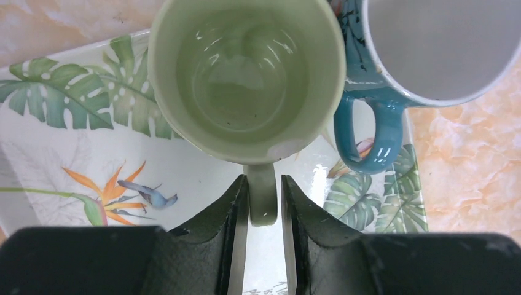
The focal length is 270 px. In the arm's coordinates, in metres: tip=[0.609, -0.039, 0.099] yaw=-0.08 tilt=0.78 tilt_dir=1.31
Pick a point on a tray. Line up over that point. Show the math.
Tray: at (87, 136)
Where the gripper would land: (264, 182)
Offset right in the picture: about -0.119 m
Offset up in the picture: about 0.022 m
Picture right, in the arm's axes = (cos(yaw), sin(yaw)) = (cos(-0.08), sin(-0.08)) = (0.997, -0.080)
Picture up, in the arm's axes = (-sin(yaw), cos(yaw)) = (0.080, 0.997)
Move = offset right * picture right + offset up * picture up = -0.119 * (0.997, -0.080) + 0.022 * (0.080, 0.997) = (-0.117, 0.031) m
Target = tip + move = (0.609, -0.039) + (-0.117, 0.031) = (0.492, -0.008) m
Length of the move = sqrt((-0.117)^2 + 0.031^2) = 0.121 m
Already lined up (within 0.02 m)? 0.121 >= 0.02, so no
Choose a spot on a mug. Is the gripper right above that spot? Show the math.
Mug: at (246, 55)
Where the gripper would land: (264, 182)
Offset right in the picture: about -0.010 m
Offset up in the picture: about 0.070 m
Picture right, in the arm's axes = (cos(yaw), sin(yaw)) = (cos(-0.08), sin(-0.08)) = (0.997, -0.080)
Picture up, in the arm's axes = (-sin(yaw), cos(yaw)) = (0.080, 0.997)
Move = offset right * picture right + offset up * picture up = -0.010 * (0.997, -0.080) + 0.070 * (0.080, 0.997) = (-0.004, 0.071) m
Target = tip + move = (0.609, -0.039) + (-0.004, 0.071) = (0.605, 0.032) m
Length of the move = sqrt((-0.004)^2 + 0.071^2) = 0.071 m
Lined up (within 0.02 m)? 0.071 >= 0.02, so no
